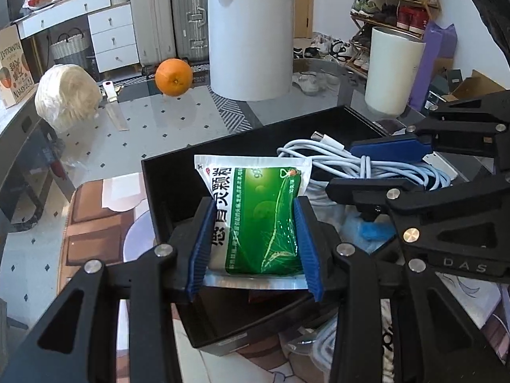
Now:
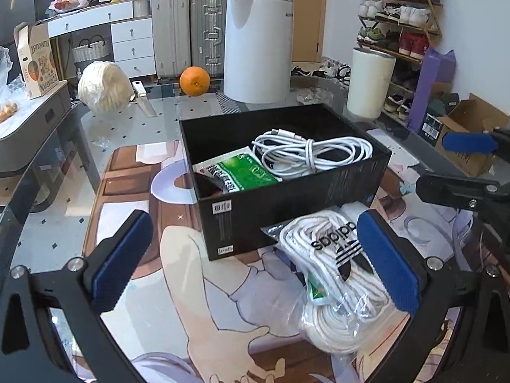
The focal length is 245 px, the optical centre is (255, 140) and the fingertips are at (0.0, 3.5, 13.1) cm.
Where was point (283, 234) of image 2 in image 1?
[318, 342]
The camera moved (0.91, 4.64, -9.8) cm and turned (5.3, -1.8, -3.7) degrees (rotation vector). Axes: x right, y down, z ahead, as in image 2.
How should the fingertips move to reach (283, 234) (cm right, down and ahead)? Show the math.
Same point in image 1: (318, 342)
Lens distortion: too large to triangulate
Estimated depth ≈ 16.5 cm
Right of the camera ≈ 1.9 cm
Down from the camera ≈ 6.7 cm
Offset = (right, down, depth) − fingertips = (1.9, 6.7, 16.5) − (0.0, 3.5, 13.1) = (1.9, 3.2, 3.4) cm
Would closing now pinch that exact spot? no
